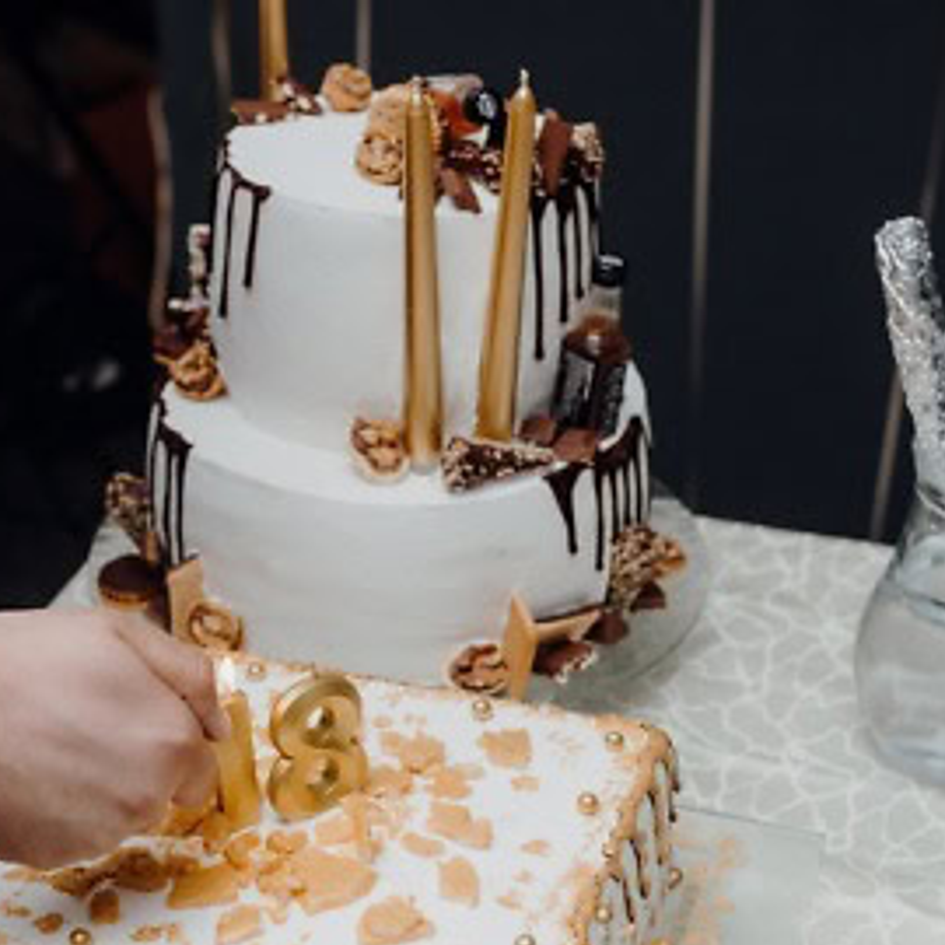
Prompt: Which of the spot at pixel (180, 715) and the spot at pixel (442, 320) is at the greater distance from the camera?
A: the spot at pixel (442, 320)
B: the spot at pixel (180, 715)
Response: A: the spot at pixel (442, 320)

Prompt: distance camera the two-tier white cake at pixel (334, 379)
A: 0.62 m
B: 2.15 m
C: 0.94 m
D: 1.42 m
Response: D: 1.42 m

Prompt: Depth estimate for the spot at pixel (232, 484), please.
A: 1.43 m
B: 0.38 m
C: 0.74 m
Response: A: 1.43 m

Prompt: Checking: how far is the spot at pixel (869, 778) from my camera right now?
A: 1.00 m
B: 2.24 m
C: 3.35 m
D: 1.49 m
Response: D: 1.49 m

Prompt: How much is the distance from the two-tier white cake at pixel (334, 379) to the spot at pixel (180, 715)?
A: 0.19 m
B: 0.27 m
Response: B: 0.27 m

